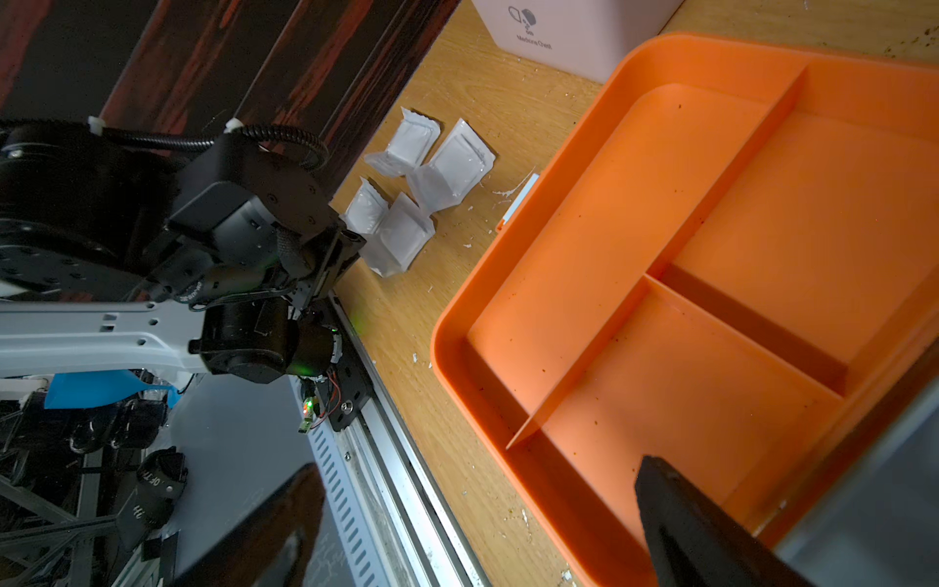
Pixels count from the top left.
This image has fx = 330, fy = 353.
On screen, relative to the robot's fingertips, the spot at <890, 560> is lower.
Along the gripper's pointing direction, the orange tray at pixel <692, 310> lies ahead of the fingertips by 63 mm.
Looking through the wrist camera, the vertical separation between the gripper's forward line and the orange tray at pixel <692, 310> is 17 mm up.
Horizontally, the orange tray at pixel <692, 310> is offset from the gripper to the right.
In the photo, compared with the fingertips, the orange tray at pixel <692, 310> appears higher.
